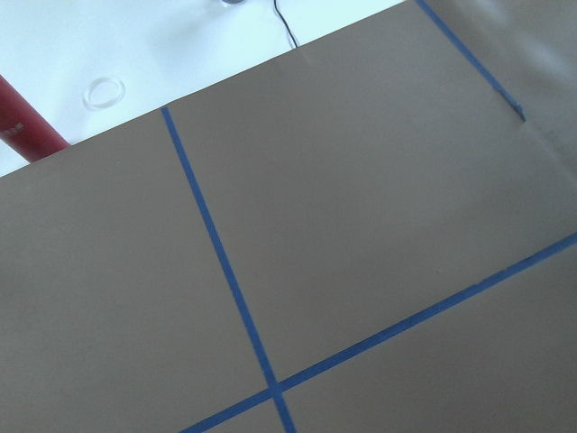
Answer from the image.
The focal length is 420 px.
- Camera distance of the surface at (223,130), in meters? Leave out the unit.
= 0.555
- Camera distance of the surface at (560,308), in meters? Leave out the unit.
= 0.425
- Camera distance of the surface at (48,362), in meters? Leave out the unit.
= 0.455
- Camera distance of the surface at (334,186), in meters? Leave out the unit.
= 0.508
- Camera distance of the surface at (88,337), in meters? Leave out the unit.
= 0.462
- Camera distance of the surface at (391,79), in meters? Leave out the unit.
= 0.562
